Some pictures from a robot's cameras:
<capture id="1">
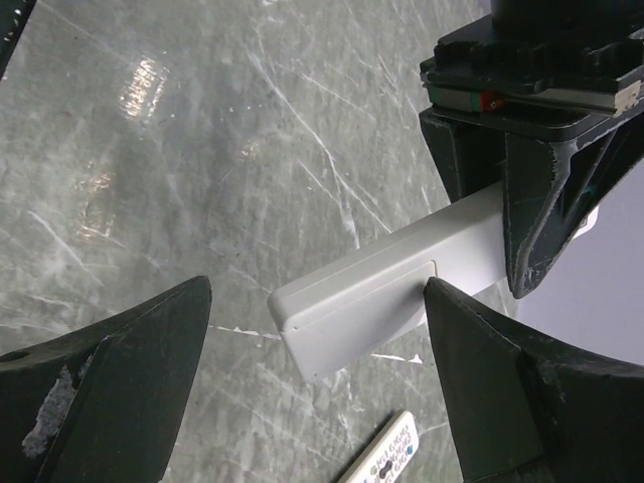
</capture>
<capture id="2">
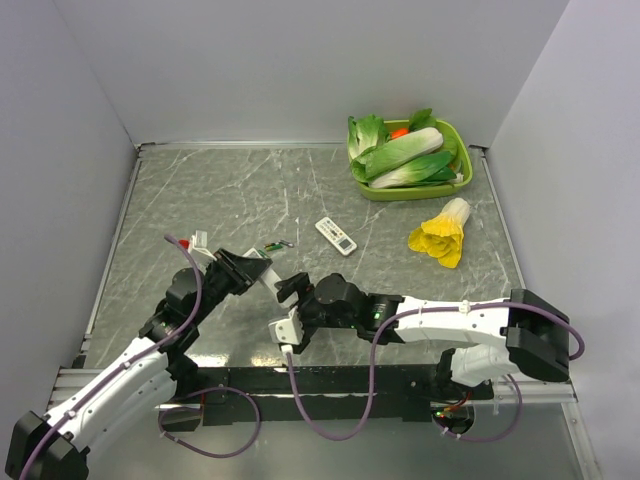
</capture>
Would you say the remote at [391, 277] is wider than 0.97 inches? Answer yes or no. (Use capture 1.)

yes

